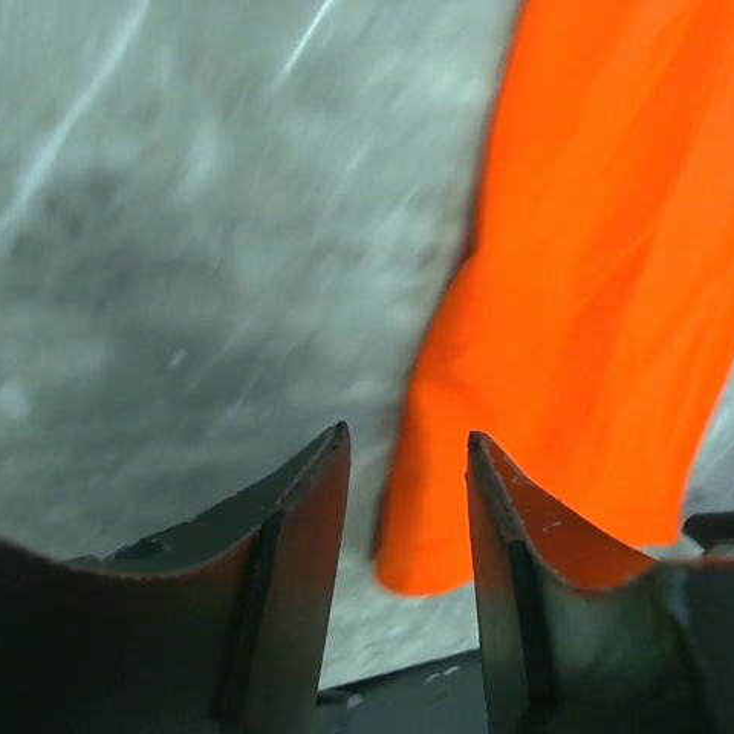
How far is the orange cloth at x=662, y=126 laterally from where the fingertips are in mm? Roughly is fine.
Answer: right 91
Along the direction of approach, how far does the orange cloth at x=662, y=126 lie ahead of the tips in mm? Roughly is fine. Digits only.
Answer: 132
